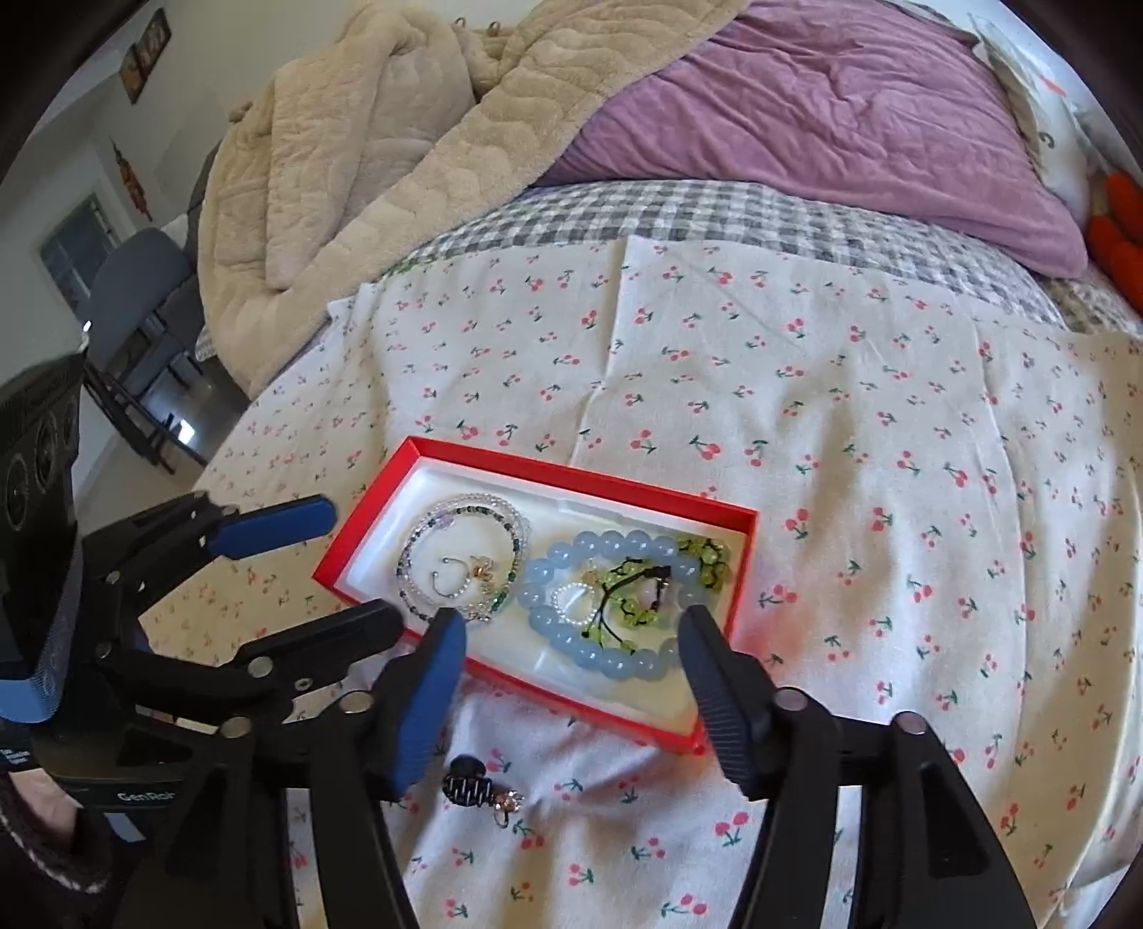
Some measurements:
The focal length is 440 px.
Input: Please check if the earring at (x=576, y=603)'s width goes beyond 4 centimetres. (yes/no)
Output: no
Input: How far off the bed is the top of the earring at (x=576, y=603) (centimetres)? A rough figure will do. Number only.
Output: 3
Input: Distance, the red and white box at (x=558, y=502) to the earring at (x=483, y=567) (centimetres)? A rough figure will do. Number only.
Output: 4
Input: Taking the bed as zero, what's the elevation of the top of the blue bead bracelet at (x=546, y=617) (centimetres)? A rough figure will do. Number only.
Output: 4
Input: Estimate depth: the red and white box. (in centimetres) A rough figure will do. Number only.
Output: 20
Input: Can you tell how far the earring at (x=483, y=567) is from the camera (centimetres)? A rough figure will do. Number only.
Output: 19
